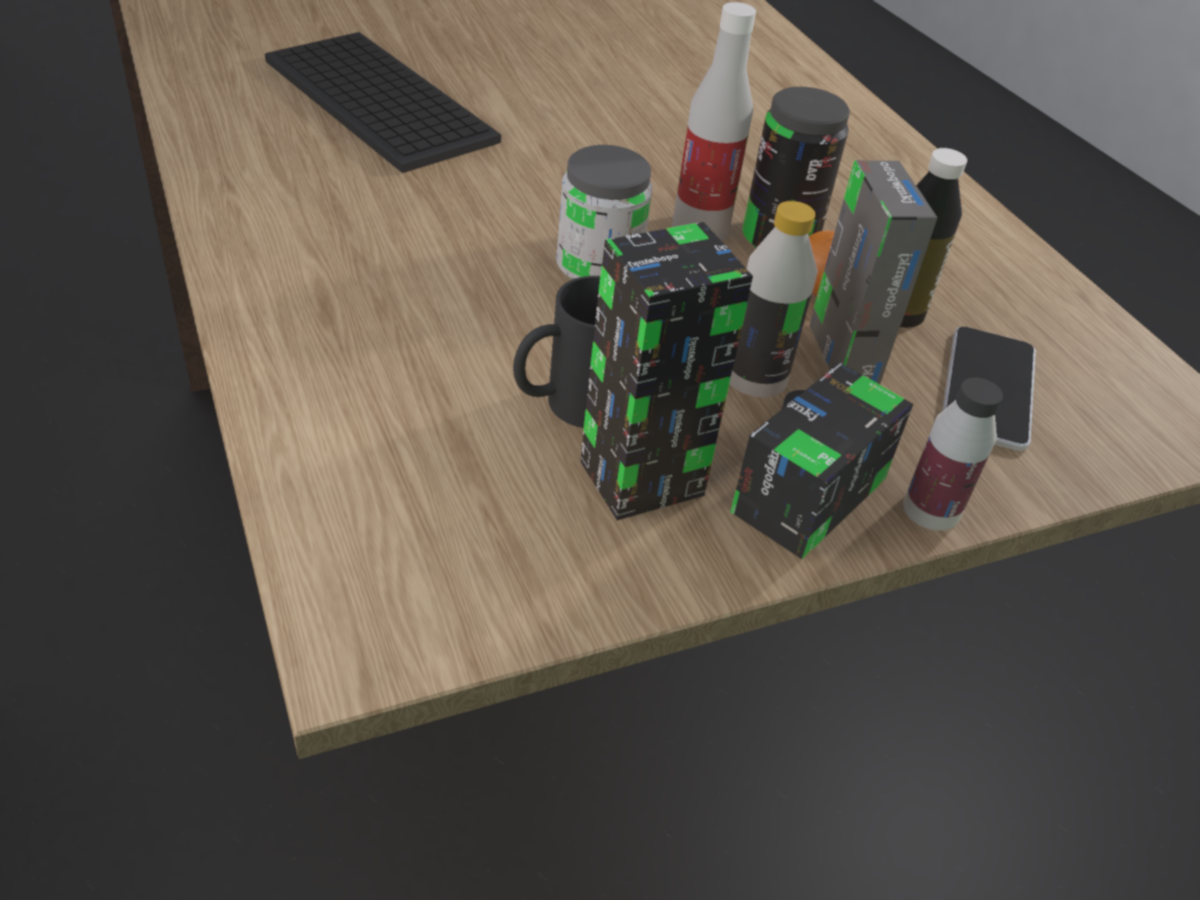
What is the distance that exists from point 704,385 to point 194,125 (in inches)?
29.28

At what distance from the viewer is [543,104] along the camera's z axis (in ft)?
4.400

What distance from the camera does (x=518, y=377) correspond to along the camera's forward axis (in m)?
0.896

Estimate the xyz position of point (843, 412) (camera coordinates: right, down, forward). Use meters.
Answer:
(0.183, -0.028, 0.847)

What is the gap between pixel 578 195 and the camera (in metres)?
1.018

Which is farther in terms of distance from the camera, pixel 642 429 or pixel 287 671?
pixel 642 429

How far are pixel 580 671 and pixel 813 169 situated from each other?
1.829 ft

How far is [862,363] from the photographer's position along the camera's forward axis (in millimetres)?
989

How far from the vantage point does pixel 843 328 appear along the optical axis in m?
0.983

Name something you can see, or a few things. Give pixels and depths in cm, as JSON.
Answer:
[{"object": "box", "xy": [661, 365], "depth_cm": 76.3}]

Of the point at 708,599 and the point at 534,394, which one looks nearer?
the point at 708,599

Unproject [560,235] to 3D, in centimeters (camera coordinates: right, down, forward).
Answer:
(-3.7, -20.3, 106.6)

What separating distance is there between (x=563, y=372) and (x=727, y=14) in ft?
1.221

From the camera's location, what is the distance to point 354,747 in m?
1.757

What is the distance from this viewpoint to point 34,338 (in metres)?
2.389

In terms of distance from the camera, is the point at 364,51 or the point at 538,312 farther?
the point at 364,51

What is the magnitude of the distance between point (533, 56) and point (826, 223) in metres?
0.476

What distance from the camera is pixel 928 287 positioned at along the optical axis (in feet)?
3.439
